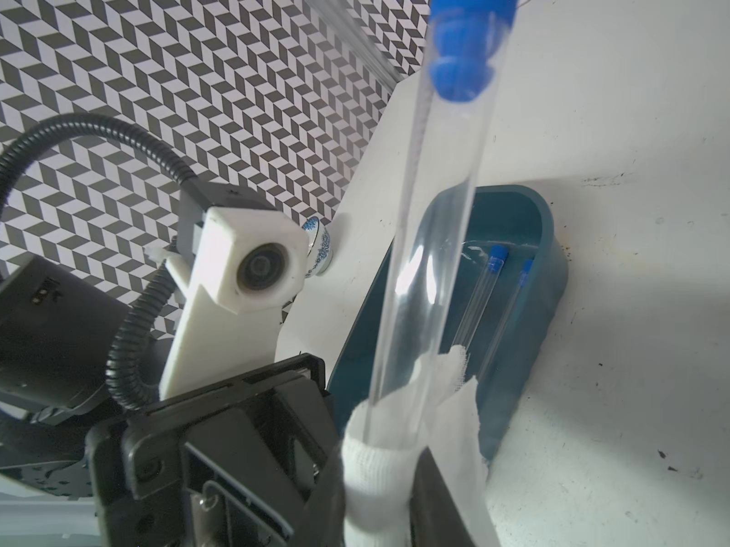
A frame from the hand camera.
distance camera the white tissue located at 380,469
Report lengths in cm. 7.0
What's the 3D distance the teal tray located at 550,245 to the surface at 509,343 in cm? 6.3
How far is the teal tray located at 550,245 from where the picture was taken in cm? 19.4
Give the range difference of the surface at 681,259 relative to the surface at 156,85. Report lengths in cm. -31.7
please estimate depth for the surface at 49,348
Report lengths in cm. 13.3
